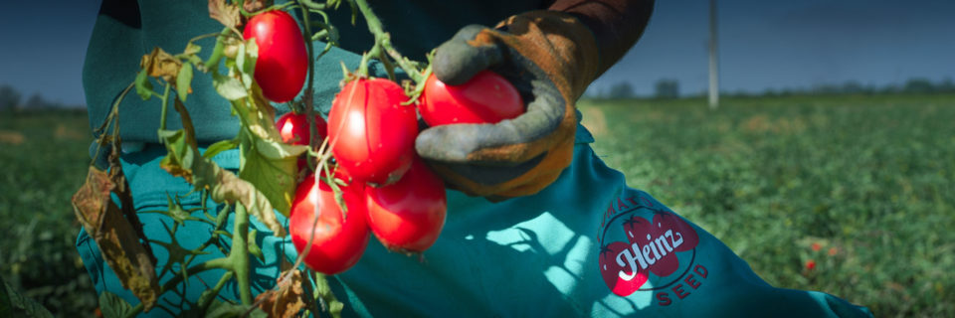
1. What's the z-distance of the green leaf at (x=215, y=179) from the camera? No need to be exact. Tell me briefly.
45 centimetres, roughly.
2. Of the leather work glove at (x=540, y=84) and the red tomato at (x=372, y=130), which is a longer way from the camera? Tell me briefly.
The leather work glove, it's more distant.
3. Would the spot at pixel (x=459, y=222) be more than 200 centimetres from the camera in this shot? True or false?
false
